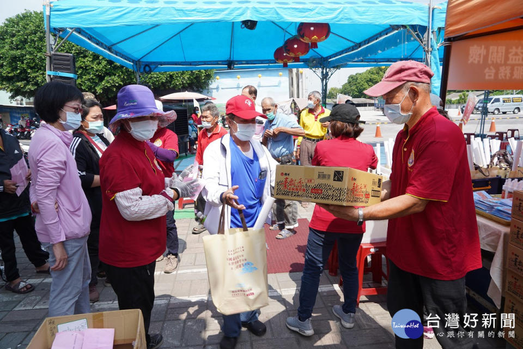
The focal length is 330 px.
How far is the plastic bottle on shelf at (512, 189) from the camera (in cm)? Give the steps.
Endpoints: (515, 178), (509, 198)
True size ≈ 20.9 cm
Size in the image = √((515 - 509)² + (198 - 178)²) = 21 px
Depth = focal length · true size / size in the image = 330 · 20.9 / 21 = 328.4 cm
